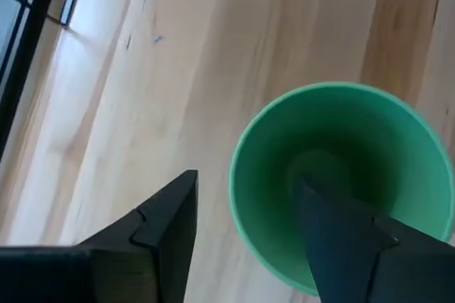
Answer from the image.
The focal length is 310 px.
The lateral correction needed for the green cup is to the right.
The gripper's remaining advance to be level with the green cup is 6.8cm.
